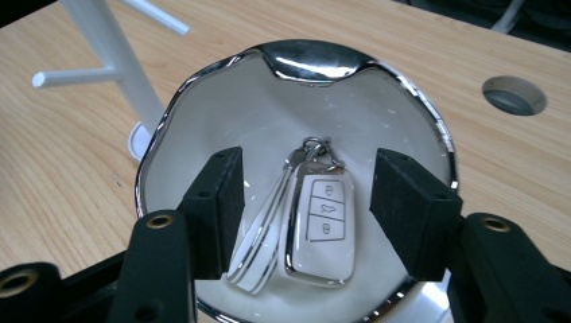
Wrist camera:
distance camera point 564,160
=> 21.3 centimeters
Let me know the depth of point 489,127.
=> 23.4 centimeters
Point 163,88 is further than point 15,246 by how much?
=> 8.2 centimeters
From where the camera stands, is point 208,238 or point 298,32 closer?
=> point 208,238
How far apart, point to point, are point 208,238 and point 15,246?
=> 22.1 centimeters
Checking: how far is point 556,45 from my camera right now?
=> 121.0 centimeters
